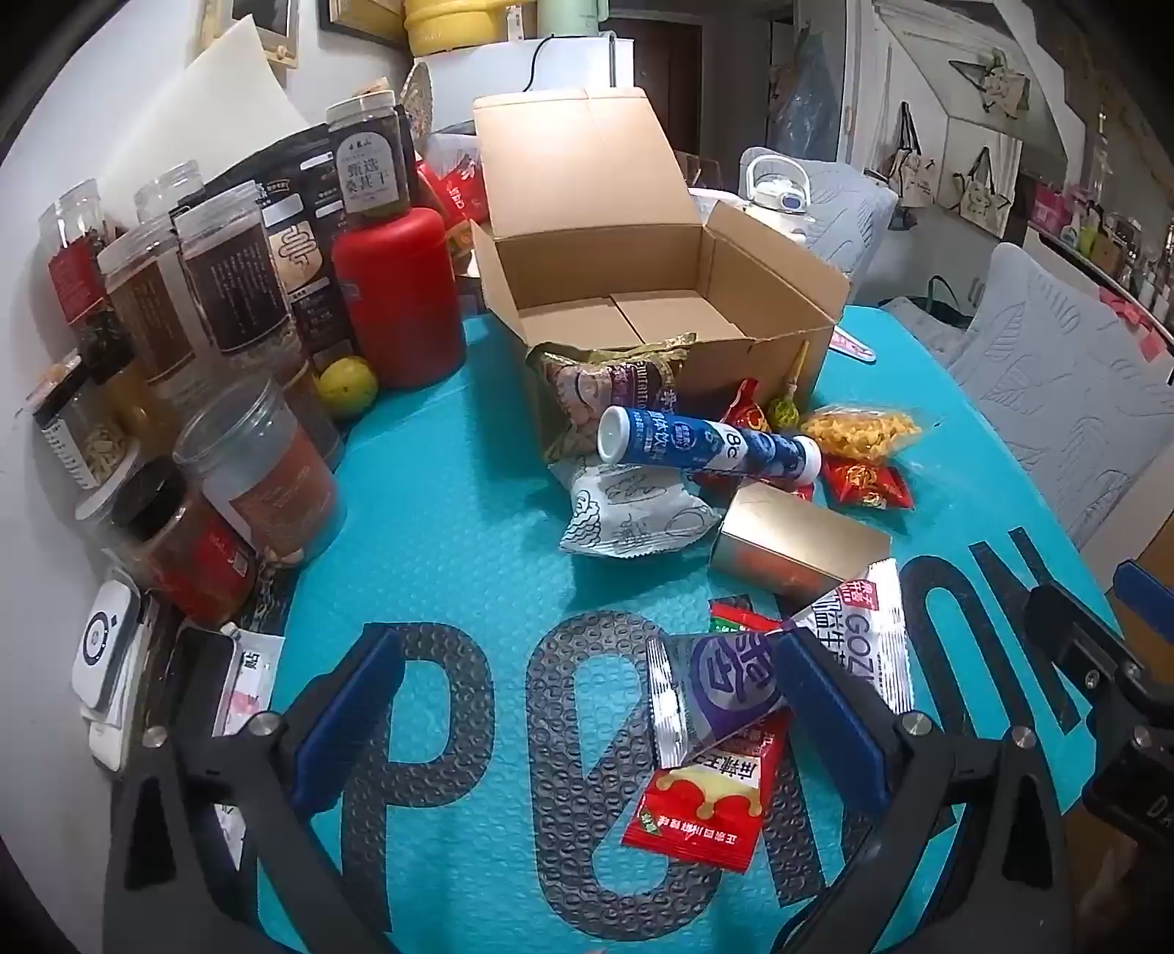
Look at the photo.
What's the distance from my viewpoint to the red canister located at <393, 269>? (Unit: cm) Roughly 29.8 centimeters from the viewpoint.
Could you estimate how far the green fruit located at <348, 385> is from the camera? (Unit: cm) About 33.9 centimeters.
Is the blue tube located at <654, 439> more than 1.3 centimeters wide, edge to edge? yes
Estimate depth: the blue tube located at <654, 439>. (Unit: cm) I'd say 21.1 centimeters.
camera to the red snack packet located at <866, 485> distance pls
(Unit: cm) Roughly 26.2 centimeters from the viewpoint.
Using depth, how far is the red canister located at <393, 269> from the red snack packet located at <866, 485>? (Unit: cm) Straight line: 38.2 centimeters.
